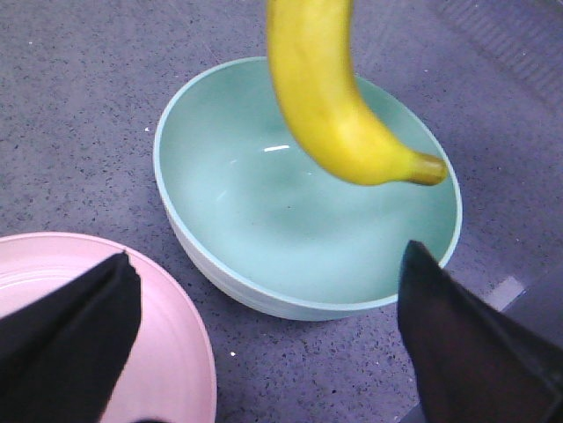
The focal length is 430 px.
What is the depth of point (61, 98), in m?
0.370
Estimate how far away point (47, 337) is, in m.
0.073
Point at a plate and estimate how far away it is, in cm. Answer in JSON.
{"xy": [167, 382], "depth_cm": 25.5}
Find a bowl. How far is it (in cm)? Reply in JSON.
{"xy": [303, 244], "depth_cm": 32.1}
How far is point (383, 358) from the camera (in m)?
0.303
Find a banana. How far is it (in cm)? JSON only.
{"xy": [329, 119], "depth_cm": 16.6}
